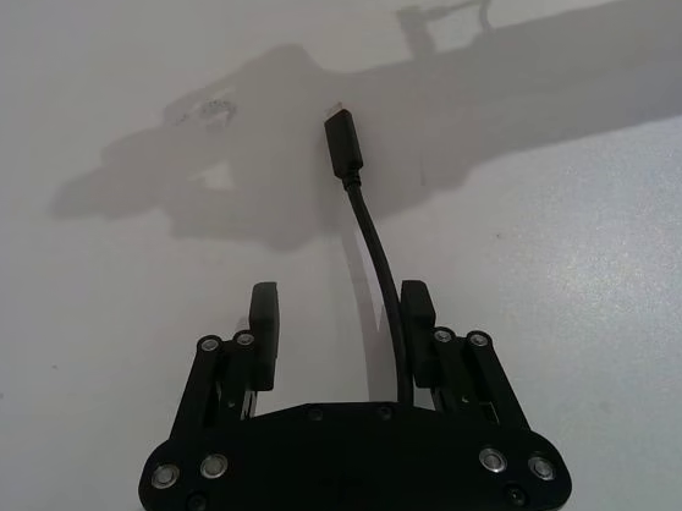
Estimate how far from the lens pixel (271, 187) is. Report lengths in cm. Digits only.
21.4

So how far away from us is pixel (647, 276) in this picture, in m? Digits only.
0.185

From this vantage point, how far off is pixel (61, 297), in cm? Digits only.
21.0

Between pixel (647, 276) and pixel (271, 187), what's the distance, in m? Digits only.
0.154

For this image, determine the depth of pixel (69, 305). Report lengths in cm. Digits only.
20.9

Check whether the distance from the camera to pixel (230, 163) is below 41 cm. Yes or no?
Yes

